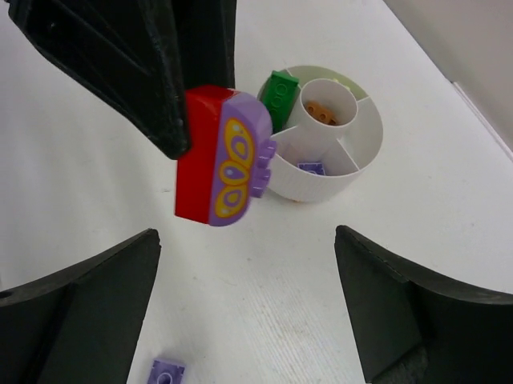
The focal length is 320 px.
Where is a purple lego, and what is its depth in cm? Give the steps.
Position in the image: (166, 372)
Edge pixels: (151, 371), (183, 371)
Apparent size = 183 - 151 = 32 px
True size ≈ 3.0 cm
Distance from the camera = focal length * true size / apparent size = 320 * 3.0 / 32 = 30.0 cm
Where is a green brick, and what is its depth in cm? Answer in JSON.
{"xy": [278, 96], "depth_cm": 36.0}
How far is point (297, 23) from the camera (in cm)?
53.9
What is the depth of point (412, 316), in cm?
7.4
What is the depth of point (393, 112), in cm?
49.7
